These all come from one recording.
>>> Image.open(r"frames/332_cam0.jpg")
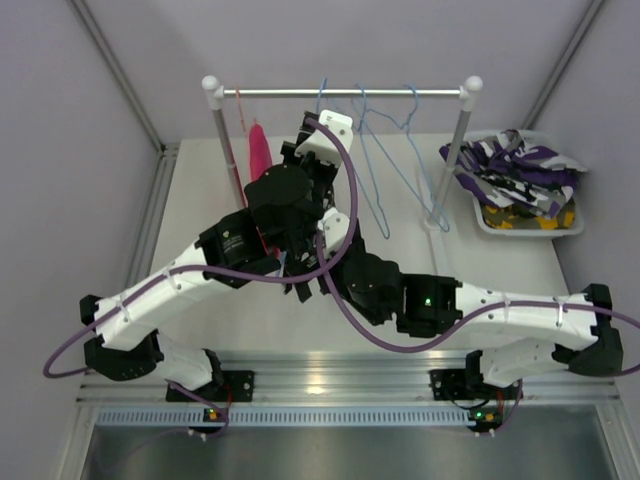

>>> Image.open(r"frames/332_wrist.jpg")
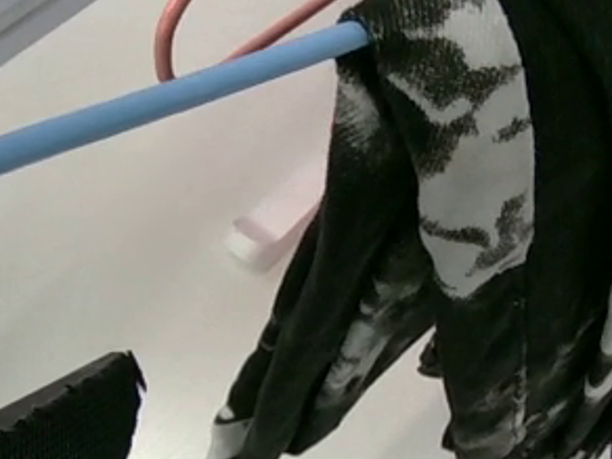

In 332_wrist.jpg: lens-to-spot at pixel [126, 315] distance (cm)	51.6
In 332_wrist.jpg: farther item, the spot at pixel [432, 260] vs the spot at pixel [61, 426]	spot at pixel [432, 260]
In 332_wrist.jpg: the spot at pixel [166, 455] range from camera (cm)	46.8
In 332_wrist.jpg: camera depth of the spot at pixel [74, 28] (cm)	64.4
